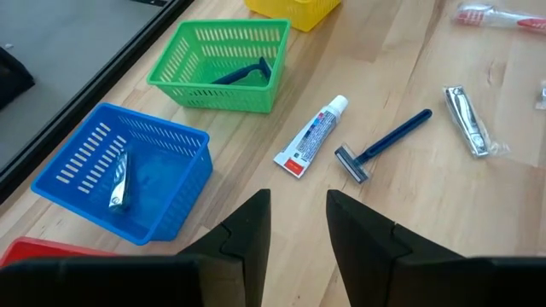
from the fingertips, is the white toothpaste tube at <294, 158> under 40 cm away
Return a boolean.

True

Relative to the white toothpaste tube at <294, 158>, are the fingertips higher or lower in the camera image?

Lower

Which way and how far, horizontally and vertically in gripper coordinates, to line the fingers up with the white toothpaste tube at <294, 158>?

Right 1.0 cm / down 4.6 cm

